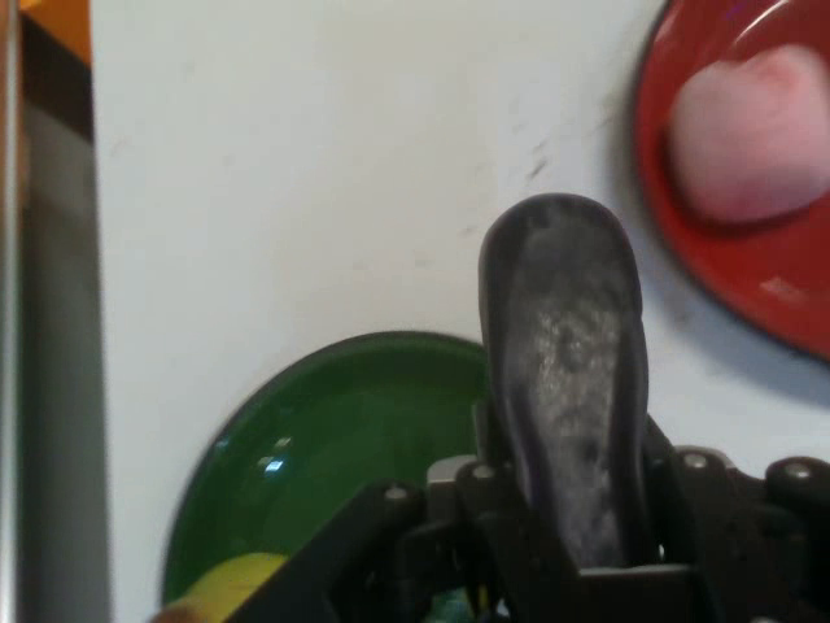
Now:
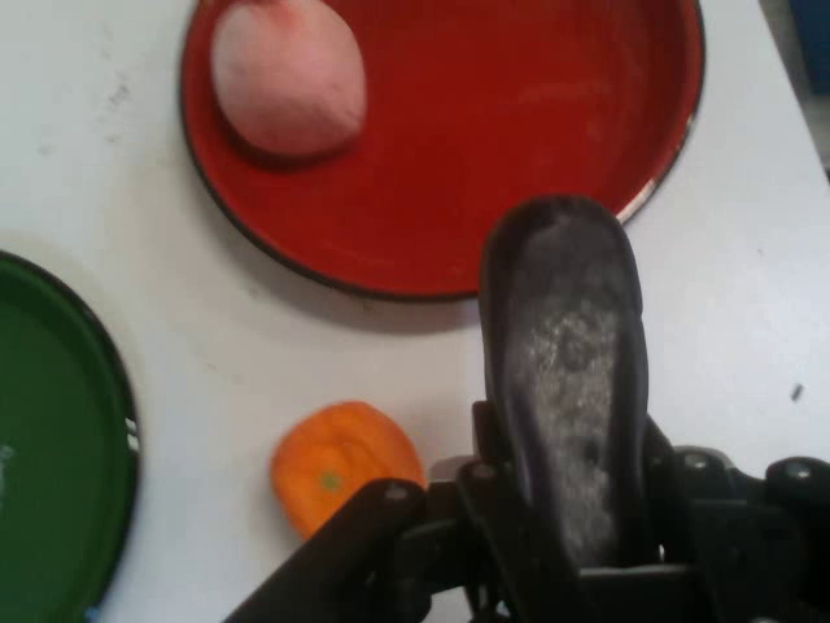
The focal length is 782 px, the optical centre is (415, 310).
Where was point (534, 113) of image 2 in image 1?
out of view
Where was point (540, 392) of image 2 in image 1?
moved
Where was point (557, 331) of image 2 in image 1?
moved
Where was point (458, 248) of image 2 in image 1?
out of view
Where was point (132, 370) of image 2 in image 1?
hidden
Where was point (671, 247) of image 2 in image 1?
out of view
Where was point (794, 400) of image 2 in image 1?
out of view
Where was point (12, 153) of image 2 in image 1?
[441, 235]
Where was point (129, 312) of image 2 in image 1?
hidden
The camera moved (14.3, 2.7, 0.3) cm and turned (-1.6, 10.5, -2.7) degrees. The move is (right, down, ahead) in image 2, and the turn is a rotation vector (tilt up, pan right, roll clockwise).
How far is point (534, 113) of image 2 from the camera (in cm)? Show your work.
Match in image 1: out of view, so can't triangulate
Depth by eye ≈ 37.8 cm
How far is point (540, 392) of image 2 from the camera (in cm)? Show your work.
Match in image 1: it moved, so can't triangulate
Depth by eye ≈ 15.4 cm
